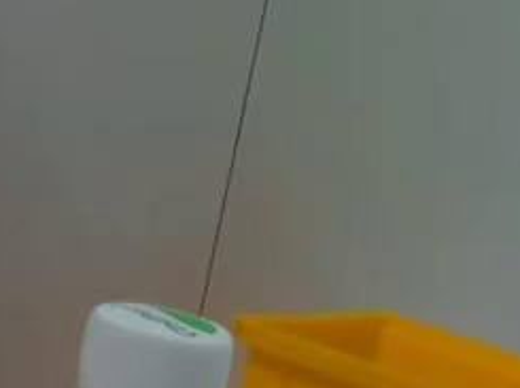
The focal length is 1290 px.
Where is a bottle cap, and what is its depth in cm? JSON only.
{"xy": [151, 361], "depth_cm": 26.1}
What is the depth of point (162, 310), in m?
0.28
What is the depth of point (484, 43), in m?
0.86
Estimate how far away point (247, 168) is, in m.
0.69
